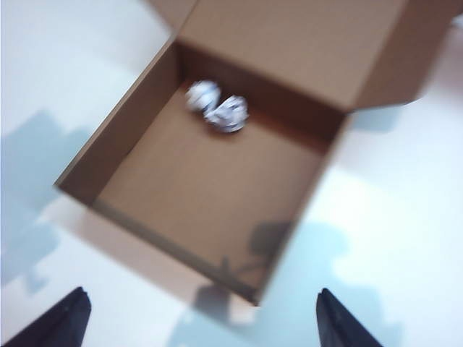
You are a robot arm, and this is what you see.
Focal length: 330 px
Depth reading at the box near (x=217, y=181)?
Approx. 0.346 m.
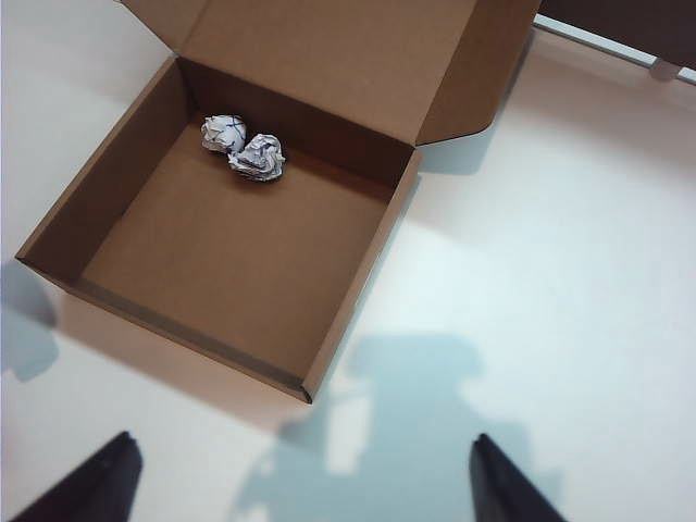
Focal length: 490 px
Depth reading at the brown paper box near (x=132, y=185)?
Approx. 0.389 m.
